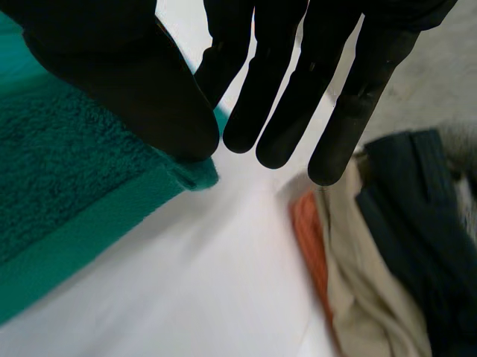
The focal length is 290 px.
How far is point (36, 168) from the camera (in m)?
0.15
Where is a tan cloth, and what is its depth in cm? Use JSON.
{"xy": [378, 320], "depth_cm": 24.4}
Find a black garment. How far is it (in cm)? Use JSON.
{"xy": [408, 206], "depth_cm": 21.1}
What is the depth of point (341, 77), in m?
0.60
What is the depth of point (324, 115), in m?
0.55
